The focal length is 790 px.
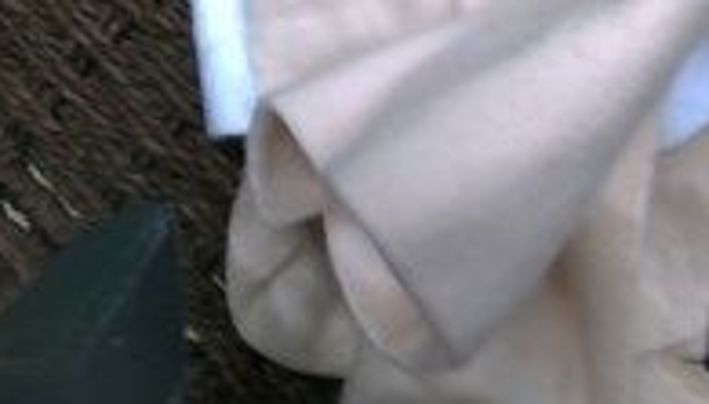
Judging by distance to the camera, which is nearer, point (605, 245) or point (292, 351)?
point (605, 245)

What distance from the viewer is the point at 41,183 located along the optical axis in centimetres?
18.8

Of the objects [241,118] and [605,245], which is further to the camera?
[241,118]

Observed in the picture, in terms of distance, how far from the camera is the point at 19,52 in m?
0.187

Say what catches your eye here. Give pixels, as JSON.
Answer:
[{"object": "crumpled peach cloth", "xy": [478, 187]}]

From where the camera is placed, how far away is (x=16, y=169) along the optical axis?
0.617 ft

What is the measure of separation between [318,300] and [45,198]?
70mm

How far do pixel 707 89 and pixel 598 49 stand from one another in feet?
0.152

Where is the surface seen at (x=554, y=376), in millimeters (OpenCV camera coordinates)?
(38, 33, 149)

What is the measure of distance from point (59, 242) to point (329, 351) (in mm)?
69

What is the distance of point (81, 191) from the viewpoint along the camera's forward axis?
187 millimetres

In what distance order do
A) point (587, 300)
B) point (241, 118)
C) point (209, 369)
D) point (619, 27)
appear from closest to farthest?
point (619, 27) < point (587, 300) < point (241, 118) < point (209, 369)

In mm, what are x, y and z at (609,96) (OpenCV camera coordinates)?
(39, -16, 119)

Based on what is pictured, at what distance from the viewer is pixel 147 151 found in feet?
0.610

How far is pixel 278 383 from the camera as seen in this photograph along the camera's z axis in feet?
0.607

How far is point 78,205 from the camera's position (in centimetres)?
18.7

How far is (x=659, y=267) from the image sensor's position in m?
0.158

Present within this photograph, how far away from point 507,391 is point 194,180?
0.279 feet
